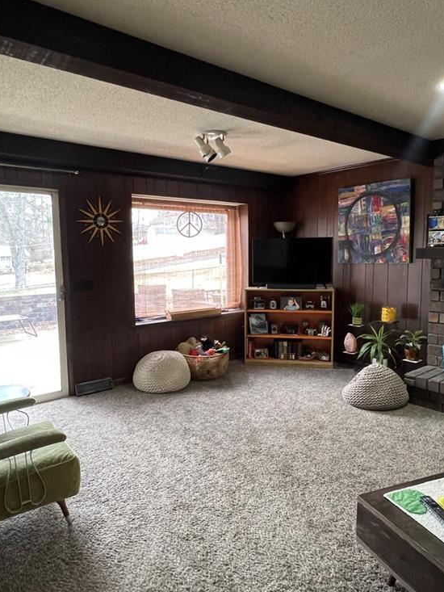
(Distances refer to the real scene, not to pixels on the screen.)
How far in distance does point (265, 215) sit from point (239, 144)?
72.1 inches

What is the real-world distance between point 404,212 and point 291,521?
130 inches

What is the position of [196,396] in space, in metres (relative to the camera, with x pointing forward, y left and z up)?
(4.02, 0.25, -0.98)

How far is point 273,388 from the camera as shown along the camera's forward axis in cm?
425

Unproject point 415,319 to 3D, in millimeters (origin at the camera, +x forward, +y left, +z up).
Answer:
(4259, -2010, -244)

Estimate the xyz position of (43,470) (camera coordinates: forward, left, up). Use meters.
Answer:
(2.04, 0.89, -0.87)

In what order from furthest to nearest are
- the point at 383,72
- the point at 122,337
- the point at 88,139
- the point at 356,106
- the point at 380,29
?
the point at 122,337
the point at 88,139
the point at 356,106
the point at 383,72
the point at 380,29

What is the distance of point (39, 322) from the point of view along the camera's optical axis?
3.91 metres

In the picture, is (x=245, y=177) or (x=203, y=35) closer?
(x=203, y=35)

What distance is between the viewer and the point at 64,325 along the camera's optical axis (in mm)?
4020

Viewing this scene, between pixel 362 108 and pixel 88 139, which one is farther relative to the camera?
pixel 88 139

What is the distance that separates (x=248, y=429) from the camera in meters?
3.26

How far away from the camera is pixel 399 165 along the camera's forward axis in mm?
4305

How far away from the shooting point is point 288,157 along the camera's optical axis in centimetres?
428

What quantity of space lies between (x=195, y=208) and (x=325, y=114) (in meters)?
2.53

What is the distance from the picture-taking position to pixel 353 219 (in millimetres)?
4763

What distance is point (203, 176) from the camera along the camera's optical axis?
15.1 feet

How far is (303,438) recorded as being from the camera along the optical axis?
3.08m

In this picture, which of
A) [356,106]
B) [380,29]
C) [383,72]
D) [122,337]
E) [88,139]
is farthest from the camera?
[122,337]

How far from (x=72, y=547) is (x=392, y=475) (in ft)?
6.18

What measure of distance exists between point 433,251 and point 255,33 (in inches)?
106

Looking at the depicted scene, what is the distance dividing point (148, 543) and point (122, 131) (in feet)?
9.46

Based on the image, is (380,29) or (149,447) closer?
(380,29)
